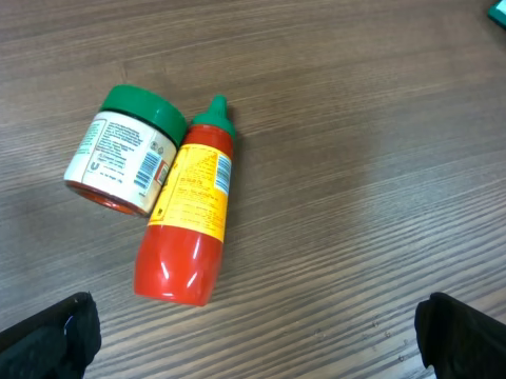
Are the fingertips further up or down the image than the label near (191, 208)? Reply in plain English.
The fingertips are further down in the image.
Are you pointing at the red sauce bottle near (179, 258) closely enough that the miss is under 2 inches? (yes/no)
no
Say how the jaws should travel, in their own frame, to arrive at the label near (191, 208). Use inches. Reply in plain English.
The fingertips will meet the label near (191, 208) after a gripper-frame move of 2 inches left, 2 inches down and 6 inches forward.
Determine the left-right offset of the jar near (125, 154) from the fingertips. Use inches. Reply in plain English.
4 inches left, roughly.
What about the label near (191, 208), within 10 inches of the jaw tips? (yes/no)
yes
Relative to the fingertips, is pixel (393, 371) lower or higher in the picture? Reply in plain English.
In the picture, pixel (393, 371) appears lower than the fingertips.
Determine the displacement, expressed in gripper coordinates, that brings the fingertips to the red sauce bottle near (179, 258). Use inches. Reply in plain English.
It's 2 inches left, 3 inches down and 5 inches forward.
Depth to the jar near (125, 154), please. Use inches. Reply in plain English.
9 inches from the camera.
